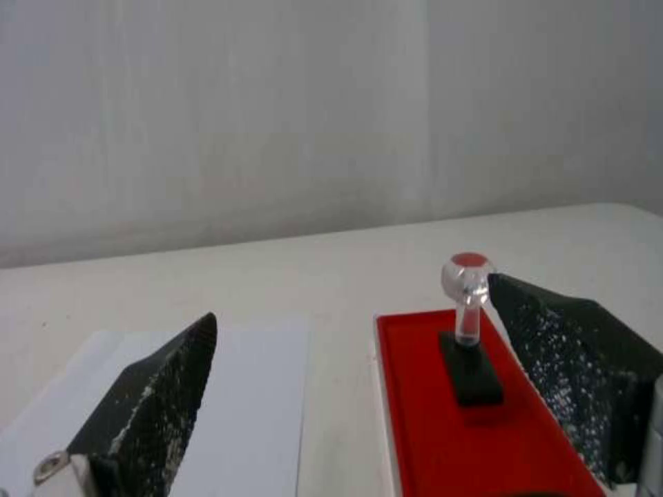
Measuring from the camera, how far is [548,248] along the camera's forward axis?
36.7 cm

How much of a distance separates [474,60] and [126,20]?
443 millimetres

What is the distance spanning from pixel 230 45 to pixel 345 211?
221 millimetres

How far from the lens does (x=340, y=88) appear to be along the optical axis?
1.426 ft

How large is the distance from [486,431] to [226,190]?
0.40 m

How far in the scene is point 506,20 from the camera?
1.349ft

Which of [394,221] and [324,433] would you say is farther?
[394,221]

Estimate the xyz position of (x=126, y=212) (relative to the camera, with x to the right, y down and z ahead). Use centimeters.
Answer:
(-29.8, -4.1, 48.2)

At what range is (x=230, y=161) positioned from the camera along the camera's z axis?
46.1 cm

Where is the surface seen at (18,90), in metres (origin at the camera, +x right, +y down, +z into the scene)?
(-0.419, -0.161, 0.442)

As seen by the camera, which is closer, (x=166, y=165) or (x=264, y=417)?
(x=264, y=417)

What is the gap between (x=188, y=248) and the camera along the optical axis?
1.622 ft

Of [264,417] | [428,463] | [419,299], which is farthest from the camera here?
[419,299]

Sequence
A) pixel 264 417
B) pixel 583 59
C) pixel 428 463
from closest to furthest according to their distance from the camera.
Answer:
pixel 428 463, pixel 264 417, pixel 583 59

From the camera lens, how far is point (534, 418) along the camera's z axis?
17.8cm

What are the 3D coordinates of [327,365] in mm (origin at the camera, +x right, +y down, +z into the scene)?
(-3, 65, 252)

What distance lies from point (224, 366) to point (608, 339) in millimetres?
241

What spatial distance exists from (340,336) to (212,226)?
28.5 centimetres

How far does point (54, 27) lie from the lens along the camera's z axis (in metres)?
0.42

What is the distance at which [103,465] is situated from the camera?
66mm

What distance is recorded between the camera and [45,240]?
19.51 inches

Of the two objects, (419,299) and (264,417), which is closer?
(264,417)

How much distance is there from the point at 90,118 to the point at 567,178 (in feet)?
2.15
